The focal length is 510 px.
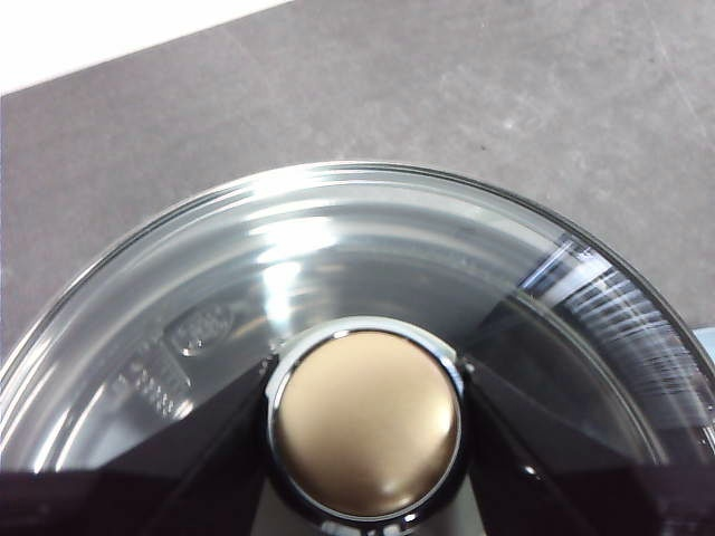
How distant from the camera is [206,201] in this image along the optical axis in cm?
16.8

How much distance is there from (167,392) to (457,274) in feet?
0.330

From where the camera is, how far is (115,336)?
0.509 ft

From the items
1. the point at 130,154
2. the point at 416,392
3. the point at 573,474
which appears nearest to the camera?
the point at 573,474

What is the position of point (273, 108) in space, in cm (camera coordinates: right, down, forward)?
(-8.3, -14.3, 45.5)

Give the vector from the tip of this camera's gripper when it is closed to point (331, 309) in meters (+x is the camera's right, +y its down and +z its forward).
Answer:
(-0.012, -0.013, 0.040)

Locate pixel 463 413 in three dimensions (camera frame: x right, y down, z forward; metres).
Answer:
(0.021, 0.032, 0.111)

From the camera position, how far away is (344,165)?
0.174m

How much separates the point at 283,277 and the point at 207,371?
0.128 feet

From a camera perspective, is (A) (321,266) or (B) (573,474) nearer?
(B) (573,474)

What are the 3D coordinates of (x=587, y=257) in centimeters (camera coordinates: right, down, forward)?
(7.0, -0.4, 16.1)

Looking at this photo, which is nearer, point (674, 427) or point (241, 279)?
point (674, 427)

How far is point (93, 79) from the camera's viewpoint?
47.6cm

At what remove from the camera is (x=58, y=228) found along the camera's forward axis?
14.85 inches

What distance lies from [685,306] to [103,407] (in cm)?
35.6

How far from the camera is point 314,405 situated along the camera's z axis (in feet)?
0.320

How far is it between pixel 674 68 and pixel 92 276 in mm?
548

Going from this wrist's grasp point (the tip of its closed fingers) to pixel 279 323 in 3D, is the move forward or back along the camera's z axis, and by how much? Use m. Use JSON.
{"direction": "forward", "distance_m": 0.038}

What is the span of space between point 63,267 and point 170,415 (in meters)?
0.256

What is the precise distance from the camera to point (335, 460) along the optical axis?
0.304ft

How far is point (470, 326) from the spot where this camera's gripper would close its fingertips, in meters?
0.049

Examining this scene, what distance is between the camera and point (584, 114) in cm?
45.6

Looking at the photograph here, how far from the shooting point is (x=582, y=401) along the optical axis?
15.2 centimetres

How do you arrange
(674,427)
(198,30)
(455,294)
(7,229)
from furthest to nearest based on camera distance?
(198,30) > (7,229) > (455,294) > (674,427)

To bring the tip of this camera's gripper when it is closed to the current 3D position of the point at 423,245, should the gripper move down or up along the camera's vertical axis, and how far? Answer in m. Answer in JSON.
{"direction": "up", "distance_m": 0.035}
